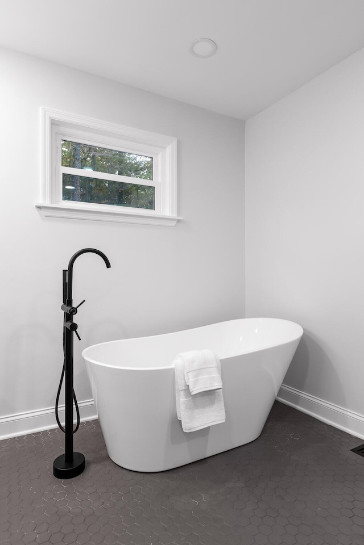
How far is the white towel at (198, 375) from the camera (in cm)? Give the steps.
Endpoints: (175, 368), (220, 368)
Physical size ~ 23.8 cm
Apparent size = 220 - 175 = 45 px
Focal length ~ 330 px
Distance = focal length * physical size / apparent size = 330 * 23.8 / 45 = 174.5 cm
